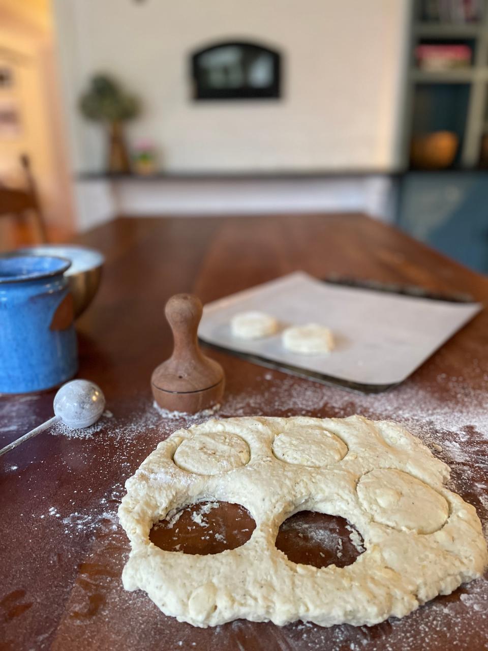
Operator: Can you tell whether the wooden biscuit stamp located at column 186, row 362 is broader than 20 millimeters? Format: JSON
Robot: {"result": true}
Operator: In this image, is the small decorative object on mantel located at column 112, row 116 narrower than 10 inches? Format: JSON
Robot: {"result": true}
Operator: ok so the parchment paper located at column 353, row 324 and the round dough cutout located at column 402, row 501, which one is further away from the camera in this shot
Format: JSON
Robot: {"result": "parchment paper"}
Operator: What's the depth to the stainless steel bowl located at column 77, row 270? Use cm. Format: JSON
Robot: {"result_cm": 78.7}
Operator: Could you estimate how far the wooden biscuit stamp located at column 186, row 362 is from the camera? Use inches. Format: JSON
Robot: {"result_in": 23.6}
